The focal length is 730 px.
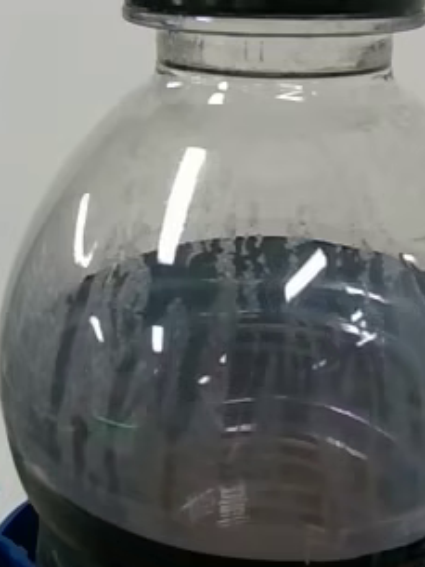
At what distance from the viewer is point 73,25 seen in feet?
1.60

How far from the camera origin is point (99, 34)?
0.48 meters

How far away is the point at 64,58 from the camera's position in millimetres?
502

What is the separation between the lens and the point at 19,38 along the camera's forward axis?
1.717ft

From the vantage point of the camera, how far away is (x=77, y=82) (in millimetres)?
502
